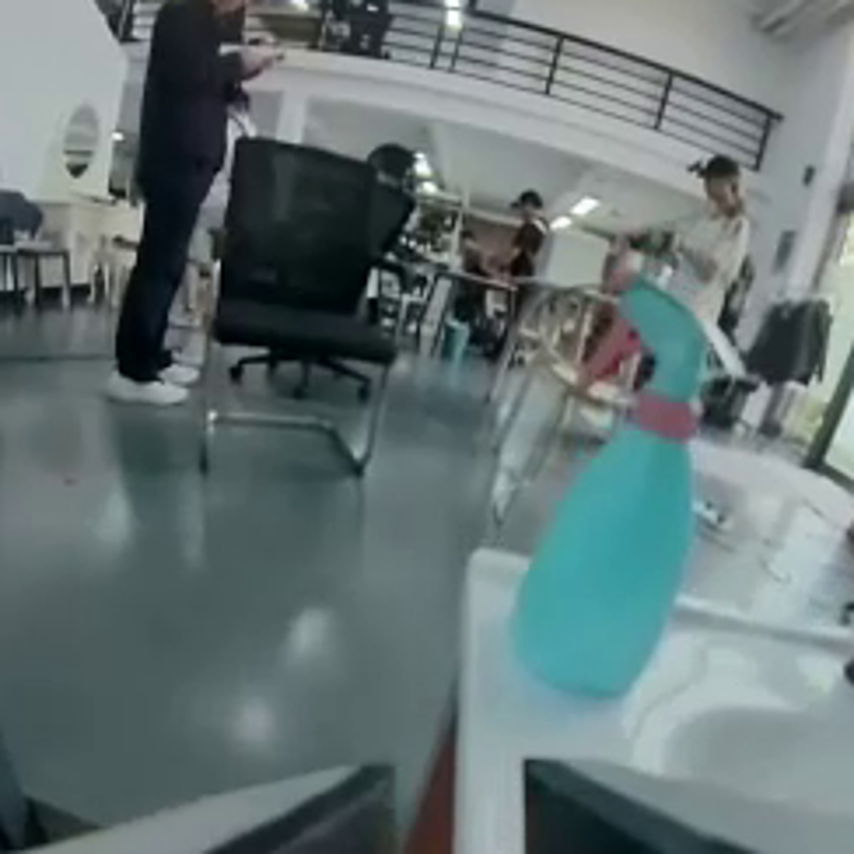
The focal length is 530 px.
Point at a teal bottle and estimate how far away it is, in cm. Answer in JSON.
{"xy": [607, 568], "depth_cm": 24.0}
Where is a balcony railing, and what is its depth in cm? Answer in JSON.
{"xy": [365, 26], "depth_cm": 428.6}
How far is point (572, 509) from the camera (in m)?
0.255
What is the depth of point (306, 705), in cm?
81.1
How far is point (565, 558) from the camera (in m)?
0.253
